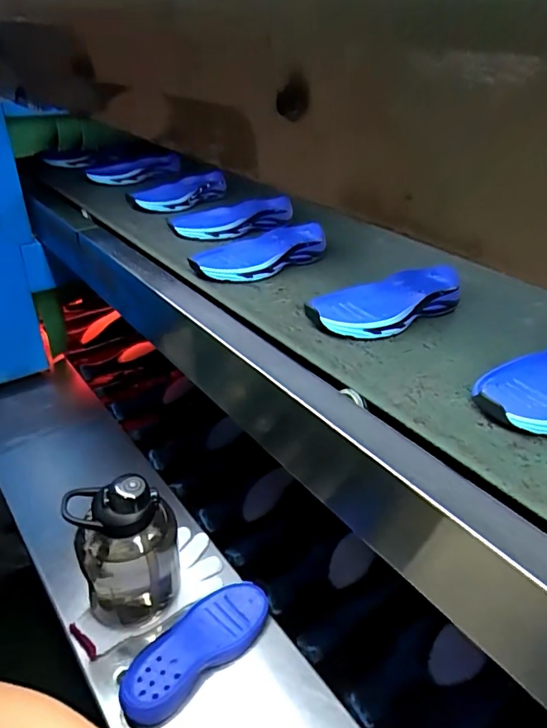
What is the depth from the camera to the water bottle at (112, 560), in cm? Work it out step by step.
Edge pixels: (108, 483), (150, 620)
True size parallel to the image plane: about 18.8 cm
Size in pixels = sqrt((150 - 108)^2 + (620 - 483)^2) = 143 px
Focal length: about 490 px
Distance = focal length * true size / size in pixels = 490 * 18.8 / 143 = 64.4 cm
